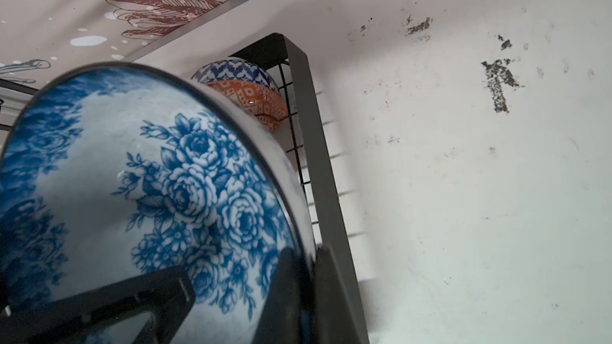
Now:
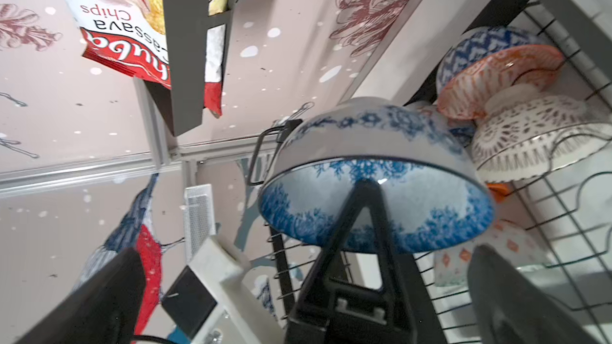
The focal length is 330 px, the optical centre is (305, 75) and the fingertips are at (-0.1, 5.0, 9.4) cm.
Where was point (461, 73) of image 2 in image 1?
[207, 84]
